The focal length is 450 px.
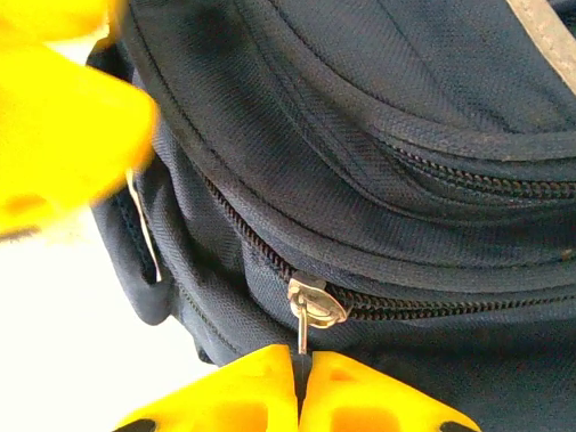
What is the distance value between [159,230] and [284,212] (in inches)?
1.68

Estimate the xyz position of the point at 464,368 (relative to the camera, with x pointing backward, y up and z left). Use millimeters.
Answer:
(-98, -33, -39)

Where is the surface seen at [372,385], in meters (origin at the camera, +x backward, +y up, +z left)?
(-0.075, -0.028, -0.014)

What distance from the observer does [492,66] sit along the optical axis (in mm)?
85

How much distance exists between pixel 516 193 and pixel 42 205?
9.0 cm

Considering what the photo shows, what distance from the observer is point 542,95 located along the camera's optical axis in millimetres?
80

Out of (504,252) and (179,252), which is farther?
(179,252)

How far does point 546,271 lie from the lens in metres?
0.082

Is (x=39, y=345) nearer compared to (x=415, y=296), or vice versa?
(x=415, y=296)

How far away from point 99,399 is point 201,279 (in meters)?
0.181

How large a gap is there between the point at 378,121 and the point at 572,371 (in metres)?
0.067

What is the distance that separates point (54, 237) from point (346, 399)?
28.8 centimetres

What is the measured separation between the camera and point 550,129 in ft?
0.253

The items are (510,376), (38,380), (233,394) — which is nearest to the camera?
(233,394)

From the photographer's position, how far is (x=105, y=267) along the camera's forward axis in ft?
0.936

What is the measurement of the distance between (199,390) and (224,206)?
0.039 meters

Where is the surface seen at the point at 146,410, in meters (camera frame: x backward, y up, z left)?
(-0.068, -0.029, 0.021)

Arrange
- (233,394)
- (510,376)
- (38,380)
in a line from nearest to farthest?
(233,394) → (510,376) → (38,380)

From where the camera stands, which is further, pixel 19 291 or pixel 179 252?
pixel 19 291

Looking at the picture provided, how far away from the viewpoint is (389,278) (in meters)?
0.088

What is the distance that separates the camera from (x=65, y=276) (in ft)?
0.958

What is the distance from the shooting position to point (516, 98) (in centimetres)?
8.1

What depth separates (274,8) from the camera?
9.9 centimetres
